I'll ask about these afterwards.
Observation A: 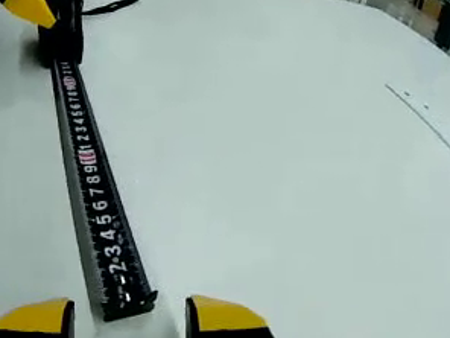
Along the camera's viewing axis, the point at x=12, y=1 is 19.3 cm out.
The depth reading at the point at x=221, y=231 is 18.6 cm.
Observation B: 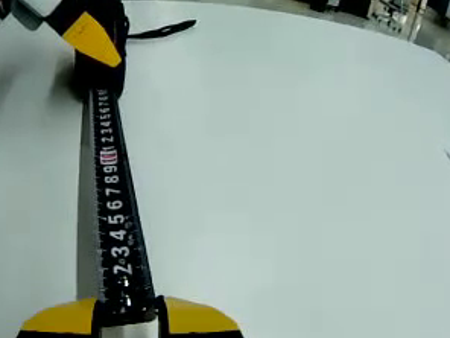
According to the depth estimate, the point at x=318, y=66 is 43.5 cm from the camera.
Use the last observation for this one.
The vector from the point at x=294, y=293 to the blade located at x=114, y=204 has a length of 11.4 cm.
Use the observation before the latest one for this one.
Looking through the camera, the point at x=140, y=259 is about 14.8 cm away.
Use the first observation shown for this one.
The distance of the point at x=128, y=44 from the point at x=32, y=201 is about 23.4 cm.
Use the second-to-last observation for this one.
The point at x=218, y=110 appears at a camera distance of 27.2 cm.
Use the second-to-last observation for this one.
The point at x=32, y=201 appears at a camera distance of 16.5 cm.
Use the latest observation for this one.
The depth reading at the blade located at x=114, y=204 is 15.2 cm.
